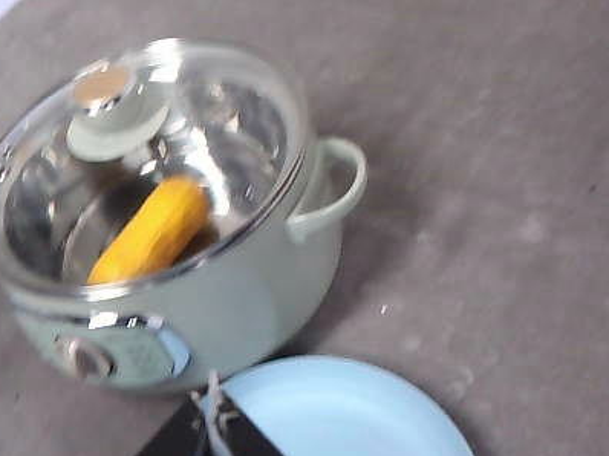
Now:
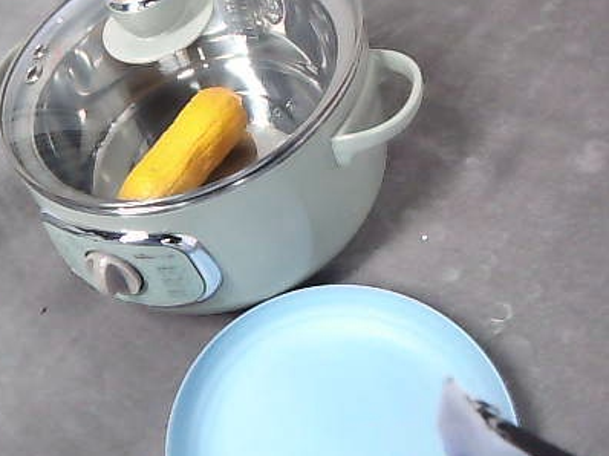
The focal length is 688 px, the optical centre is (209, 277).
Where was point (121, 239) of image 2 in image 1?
[90, 324]
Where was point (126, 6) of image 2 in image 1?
[88, 110]
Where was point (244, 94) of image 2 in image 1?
[204, 184]
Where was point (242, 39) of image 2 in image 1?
[199, 134]
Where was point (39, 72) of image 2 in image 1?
[7, 172]
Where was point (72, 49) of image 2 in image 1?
[39, 150]
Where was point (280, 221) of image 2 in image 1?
[243, 298]
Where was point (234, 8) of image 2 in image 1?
[190, 108]
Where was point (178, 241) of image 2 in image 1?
[145, 322]
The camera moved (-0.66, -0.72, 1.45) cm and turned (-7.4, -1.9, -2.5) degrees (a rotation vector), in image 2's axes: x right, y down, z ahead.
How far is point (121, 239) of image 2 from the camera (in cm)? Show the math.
In image 1: (90, 324)
Lens distortion: small
Corrected for the turn = (90, 324) rotated by (7.4, 1.9, 2.5) degrees = (113, 230)
Shift in y = 230 − 239 = -9 px, too small to triangulate
Depth by eye ≈ 40.1 cm
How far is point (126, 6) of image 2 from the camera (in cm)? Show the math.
In image 1: (88, 110)
Lens distortion: small
Corrected for the turn = (88, 110) rotated by (7.4, 1.9, 2.5) degrees = (117, 9)
Shift in x = 117 − 126 = -9 px, too small to triangulate
Depth by eye ≈ 40.5 cm
